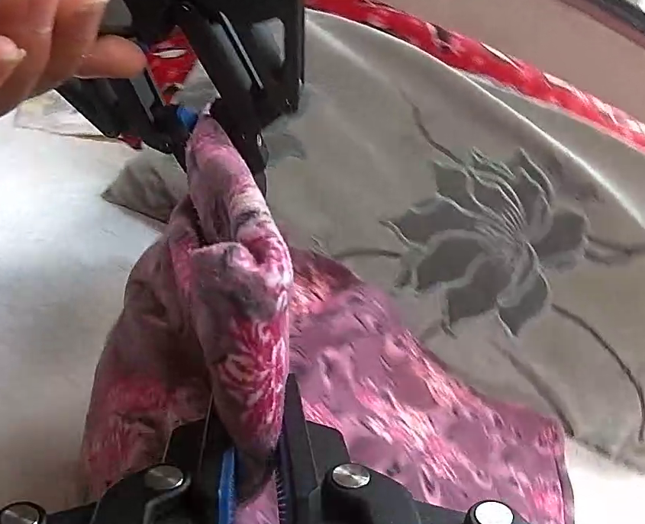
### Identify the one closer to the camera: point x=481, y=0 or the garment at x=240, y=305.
The garment at x=240, y=305

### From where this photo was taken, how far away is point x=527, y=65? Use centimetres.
46.0 cm

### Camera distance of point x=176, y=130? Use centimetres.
19.1 cm

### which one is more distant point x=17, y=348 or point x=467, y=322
Point x=467, y=322

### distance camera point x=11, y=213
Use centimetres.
33.7 cm

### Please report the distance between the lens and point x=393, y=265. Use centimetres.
39.5 cm

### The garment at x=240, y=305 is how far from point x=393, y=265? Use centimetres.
31.6 cm

